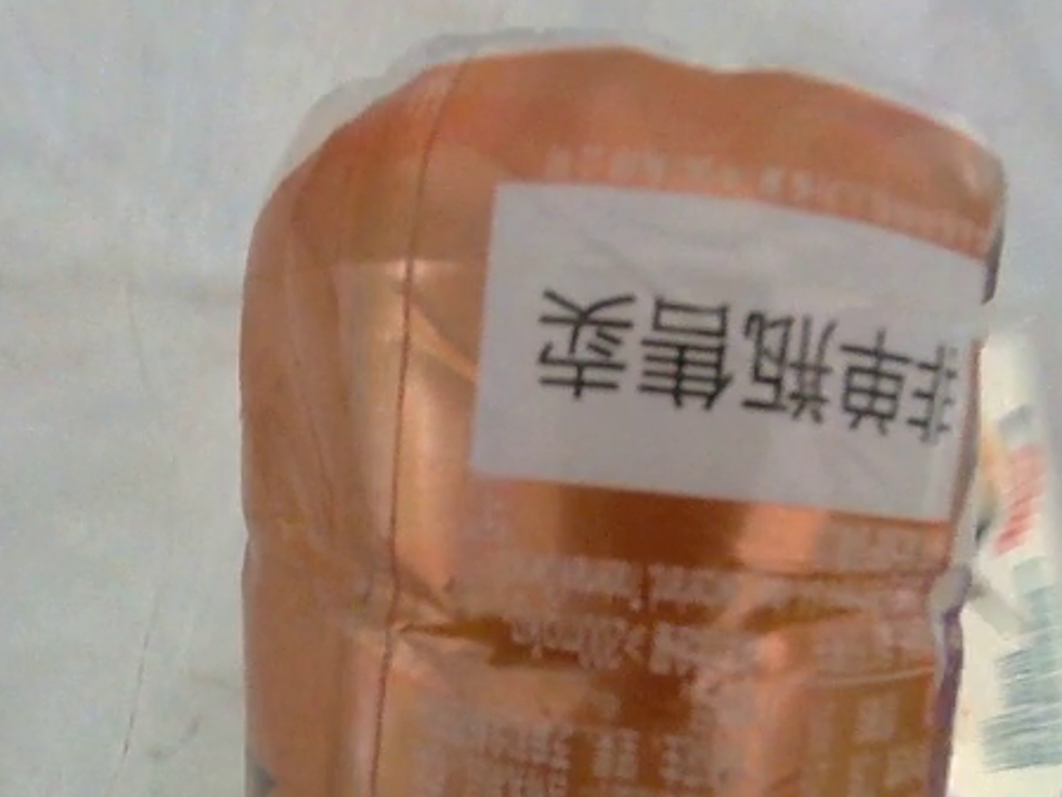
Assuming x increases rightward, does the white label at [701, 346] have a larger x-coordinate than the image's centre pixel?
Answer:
Yes
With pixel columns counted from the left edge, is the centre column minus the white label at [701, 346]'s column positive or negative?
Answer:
Negative
